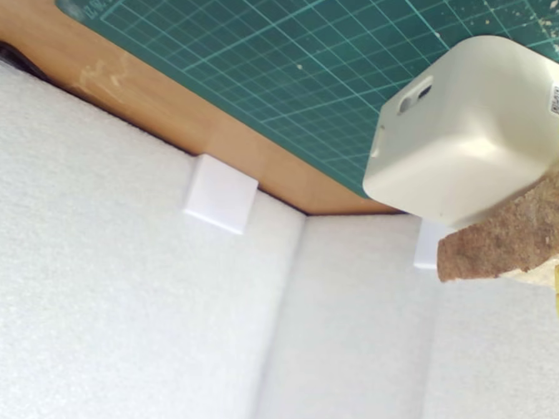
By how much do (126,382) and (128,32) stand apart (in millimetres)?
324

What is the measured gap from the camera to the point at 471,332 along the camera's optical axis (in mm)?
402

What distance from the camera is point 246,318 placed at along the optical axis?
0.57 meters

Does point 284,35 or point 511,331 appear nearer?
point 284,35

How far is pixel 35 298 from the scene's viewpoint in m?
0.41

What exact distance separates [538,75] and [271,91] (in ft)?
0.58

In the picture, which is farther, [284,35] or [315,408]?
[315,408]

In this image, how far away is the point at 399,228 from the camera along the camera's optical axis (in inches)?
20.27

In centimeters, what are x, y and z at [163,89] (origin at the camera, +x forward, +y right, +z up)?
(38.9, -9.4, 9.8)

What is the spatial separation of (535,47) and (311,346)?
412 millimetres

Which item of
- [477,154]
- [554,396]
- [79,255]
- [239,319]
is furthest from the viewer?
[239,319]

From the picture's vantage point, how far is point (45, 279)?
1.377 ft

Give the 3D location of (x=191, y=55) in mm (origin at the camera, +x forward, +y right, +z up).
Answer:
(320, -59, 104)

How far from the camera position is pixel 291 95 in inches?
13.06

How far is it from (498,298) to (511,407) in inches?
3.47

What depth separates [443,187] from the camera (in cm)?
26.0

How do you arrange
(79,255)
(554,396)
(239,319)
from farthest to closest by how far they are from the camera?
(239,319) → (79,255) → (554,396)

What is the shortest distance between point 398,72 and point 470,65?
0.06 meters

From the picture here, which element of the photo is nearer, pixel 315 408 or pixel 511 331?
pixel 511 331

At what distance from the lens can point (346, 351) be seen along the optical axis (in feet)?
1.65

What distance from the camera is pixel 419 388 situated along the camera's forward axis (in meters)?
0.42

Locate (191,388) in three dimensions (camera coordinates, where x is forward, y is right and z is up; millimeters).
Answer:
(511, -95, -195)

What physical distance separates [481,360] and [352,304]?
0.16 m
